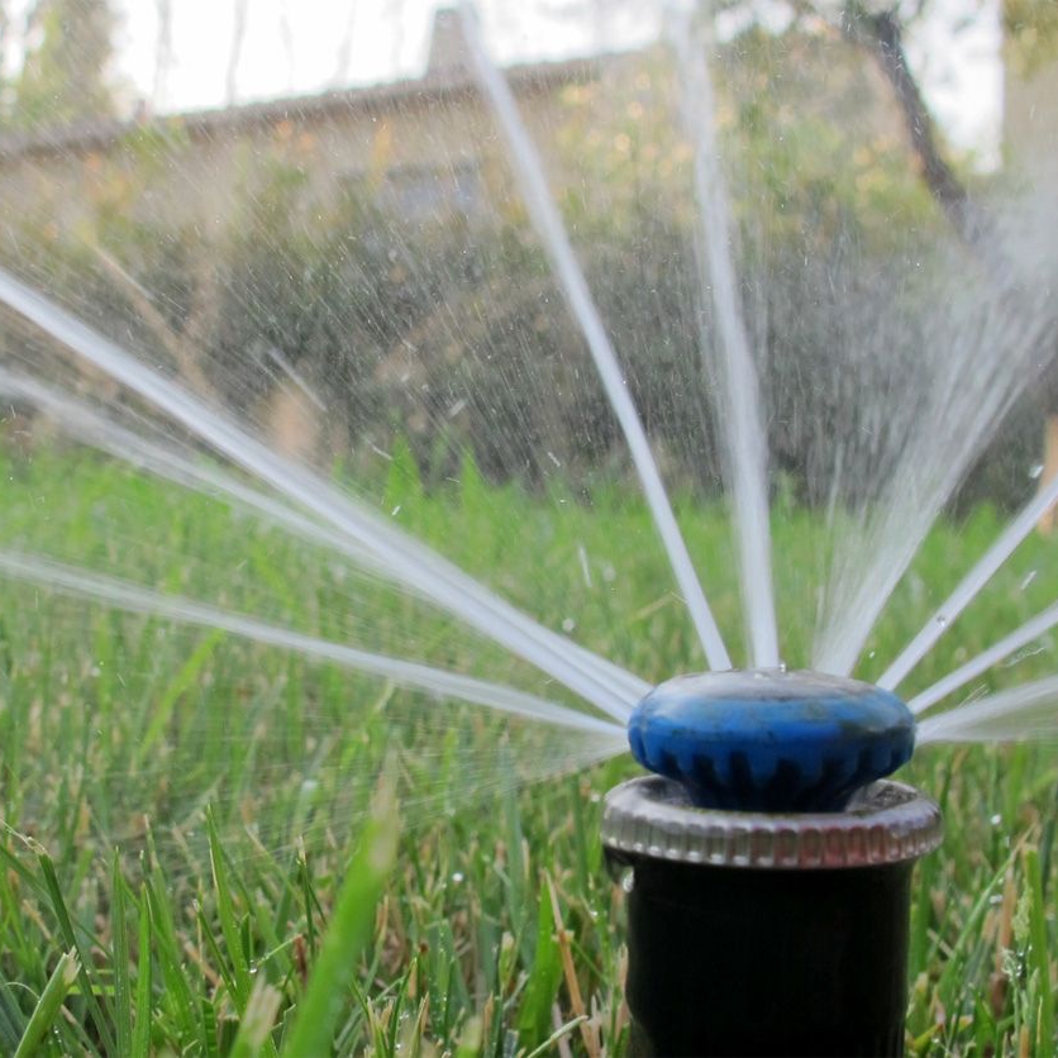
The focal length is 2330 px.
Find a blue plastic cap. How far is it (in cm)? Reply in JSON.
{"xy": [772, 738], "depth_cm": 20.2}
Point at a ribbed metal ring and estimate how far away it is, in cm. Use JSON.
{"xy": [770, 835], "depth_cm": 20.3}
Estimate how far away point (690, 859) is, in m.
0.205
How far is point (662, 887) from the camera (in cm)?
21.1
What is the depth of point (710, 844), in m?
0.204
